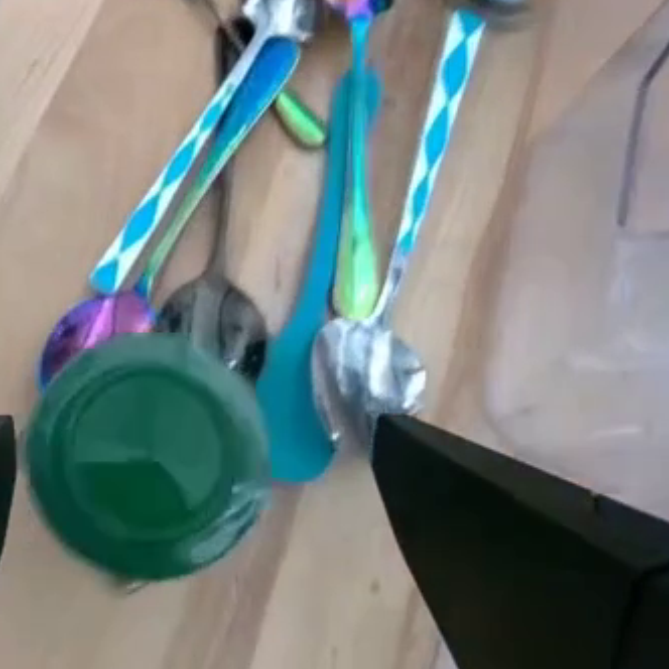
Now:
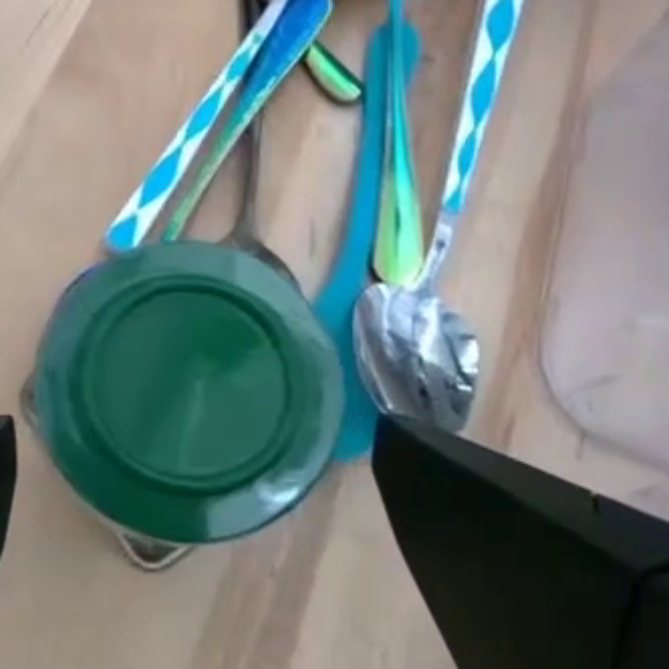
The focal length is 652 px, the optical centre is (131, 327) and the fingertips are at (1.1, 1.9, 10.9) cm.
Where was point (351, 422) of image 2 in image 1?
[302, 451]
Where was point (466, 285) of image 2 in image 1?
[417, 318]
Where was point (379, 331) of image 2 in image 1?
[334, 366]
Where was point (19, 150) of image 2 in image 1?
[12, 193]
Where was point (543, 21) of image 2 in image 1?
[496, 65]
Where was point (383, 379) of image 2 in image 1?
[334, 410]
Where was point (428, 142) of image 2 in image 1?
[386, 182]
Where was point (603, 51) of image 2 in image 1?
[550, 95]
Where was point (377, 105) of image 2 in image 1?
[339, 153]
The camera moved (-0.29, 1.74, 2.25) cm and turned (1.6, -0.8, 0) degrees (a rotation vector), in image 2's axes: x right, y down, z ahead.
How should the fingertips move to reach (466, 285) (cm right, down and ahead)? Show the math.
Same point in image 1: (417, 318)
Lens distortion: small
With the camera's turn undone = (417, 318) rotated by (-1.6, 0.8, 0) degrees = (428, 336)
Disparity in y = 336 − 285 = 51 px
Pixels from centre = 336 − 327 = 9 px
Depth = (focal length × move down − pixels from centre × move ahead) ÷ disparity = (652 × 1.74 − 9 × 2.25) ÷ 51 = (1134.48 − 20.25) ÷ 51 = 1114.23 ÷ 51 = 21.8 cm
Right of the camera = (x − centre x) × depth ÷ focal length = (466 − 131) × 21.8 ÷ 652 = 11.2 cm
Down from the camera = (y − centre y) × depth ÷ focal length = (285 − 327) × 21.8 ÷ 652 = -1.4 cm
Offset = (right, down, depth) − fingertips = (11.2, -1.4, 21.8) − (1.1, 1.9, 10.9) = (10.1, -3.3, 10.9) cm
Is that point where the fingertips would close? no
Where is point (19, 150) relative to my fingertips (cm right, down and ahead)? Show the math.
Same point in image 1: (12, 193)
Lens distortion: small
With the camera's turn undone = (12, 193) rotated by (-1.6, 0.8, 0) degrees = (22, 212)
Disparity in y = 212 − 150 = 62 px
Pixels from centre = 212 − 327 = -115 px
Depth = (focal length × move down − pixels from centre × move ahead) ÷ disparity = (652 × 1.74 − (-115) × 2.25) ÷ 62 = (1134.48 − (-258.75)) ÷ 62 = 1393.23 ÷ 62 = 22.5 cm
Right of the camera = (x − centre x) × depth ÷ focal length = (19 − 131) × 22.5 ÷ 652 = -3.9 cm
Down from the camera = (y − centre y) × depth ÷ focal length = (150 − 327) × 22.5 ÷ 652 = -6.1 cm
Offset = (right, down, depth) − fingertips = (-3.9, -6.1, 22.5) − (1.1, 1.9, 10.9) = (-5.0, -8.0, 11.6) cm
Is that point where the fingertips would close? no
